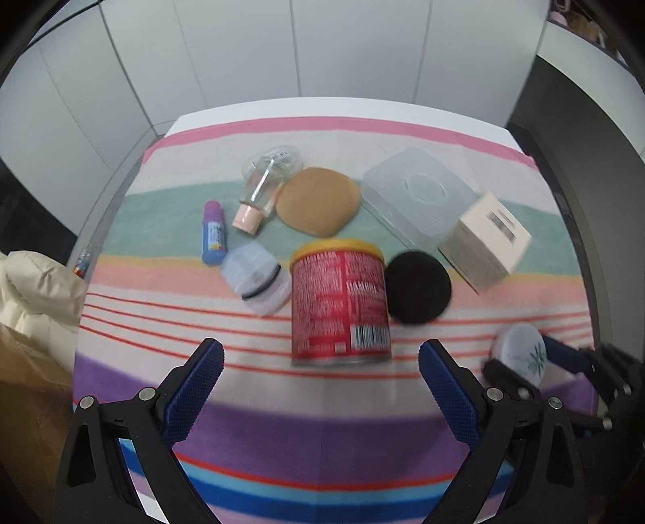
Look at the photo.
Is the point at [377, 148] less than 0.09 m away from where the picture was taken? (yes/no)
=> no
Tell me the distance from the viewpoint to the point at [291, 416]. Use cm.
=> 13.7 cm
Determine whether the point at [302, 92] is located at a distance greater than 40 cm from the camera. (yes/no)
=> yes
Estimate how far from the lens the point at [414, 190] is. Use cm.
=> 17.4 cm
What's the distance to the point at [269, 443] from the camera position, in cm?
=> 12.9 cm
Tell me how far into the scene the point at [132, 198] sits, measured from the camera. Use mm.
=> 220 mm
